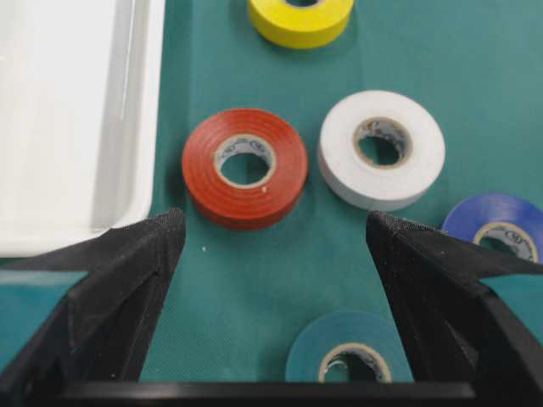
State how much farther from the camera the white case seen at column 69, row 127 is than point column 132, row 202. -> That's about 5.8 centimeters.
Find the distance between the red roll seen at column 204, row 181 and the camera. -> The red roll seen at column 204, row 181 sits about 31.8 centimeters away.
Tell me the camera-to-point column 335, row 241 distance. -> The depth is 32.9 centimeters.
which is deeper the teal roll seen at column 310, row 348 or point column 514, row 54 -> I'd go with point column 514, row 54.
